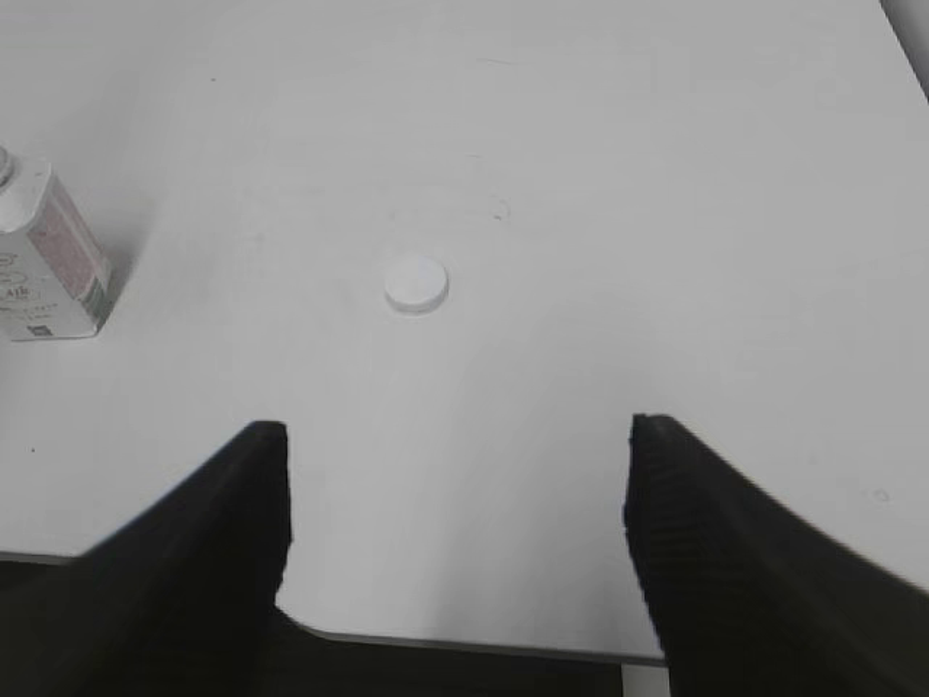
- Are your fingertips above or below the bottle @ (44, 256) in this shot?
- below
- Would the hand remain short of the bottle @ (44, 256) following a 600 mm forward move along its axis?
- no
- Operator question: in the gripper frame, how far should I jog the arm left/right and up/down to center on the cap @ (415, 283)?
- 2.2 cm left and 8.5 cm down
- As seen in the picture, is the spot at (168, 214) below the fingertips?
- no
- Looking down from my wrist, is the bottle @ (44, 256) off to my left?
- yes
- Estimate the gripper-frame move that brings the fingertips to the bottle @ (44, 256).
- 20.5 cm left, 4.6 cm down and 24.9 cm forward
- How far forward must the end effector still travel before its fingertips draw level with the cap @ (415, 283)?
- 30.5 cm
